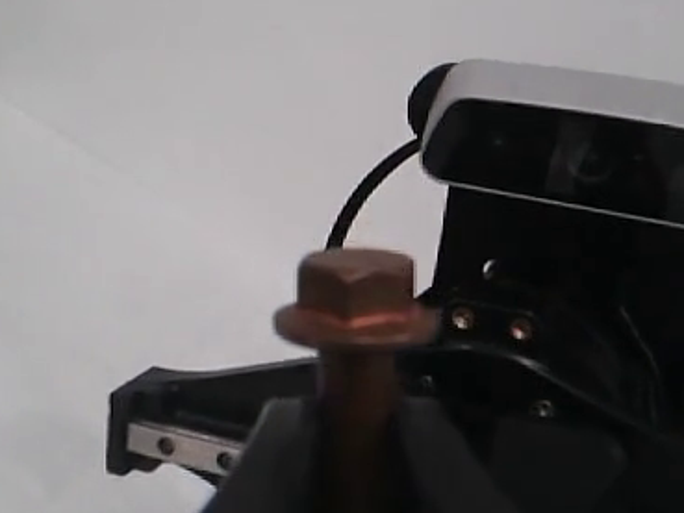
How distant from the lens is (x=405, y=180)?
2.427 ft

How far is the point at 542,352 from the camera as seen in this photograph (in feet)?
0.619

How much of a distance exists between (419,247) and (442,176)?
549mm

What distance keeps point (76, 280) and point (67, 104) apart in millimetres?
240

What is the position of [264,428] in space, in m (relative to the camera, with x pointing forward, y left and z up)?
(0.106, 0.009, -0.020)

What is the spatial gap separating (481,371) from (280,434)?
9.3 cm

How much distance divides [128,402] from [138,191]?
591 mm

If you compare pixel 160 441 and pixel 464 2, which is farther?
pixel 464 2

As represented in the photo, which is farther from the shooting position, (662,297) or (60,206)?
(60,206)

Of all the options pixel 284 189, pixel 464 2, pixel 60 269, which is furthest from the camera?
pixel 284 189

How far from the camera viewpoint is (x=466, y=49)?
0.689 metres

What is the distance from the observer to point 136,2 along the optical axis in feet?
2.445

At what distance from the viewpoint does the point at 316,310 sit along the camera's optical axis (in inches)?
4.17

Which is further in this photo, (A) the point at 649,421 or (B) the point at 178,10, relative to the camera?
(B) the point at 178,10

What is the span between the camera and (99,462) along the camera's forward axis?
0.474 metres

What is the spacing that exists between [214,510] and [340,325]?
0.025m

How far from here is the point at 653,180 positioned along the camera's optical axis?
18.6 centimetres

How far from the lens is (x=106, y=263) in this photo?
25.62 inches

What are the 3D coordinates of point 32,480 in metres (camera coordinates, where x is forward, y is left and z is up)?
(0.440, 0.146, -0.106)

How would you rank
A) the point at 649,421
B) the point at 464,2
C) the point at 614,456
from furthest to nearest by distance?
the point at 464,2 → the point at 649,421 → the point at 614,456

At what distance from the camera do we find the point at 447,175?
0.202 m

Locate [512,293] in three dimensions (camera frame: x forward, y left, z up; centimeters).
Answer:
(20.0, -3.7, -0.8)

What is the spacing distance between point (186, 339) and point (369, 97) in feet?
0.802
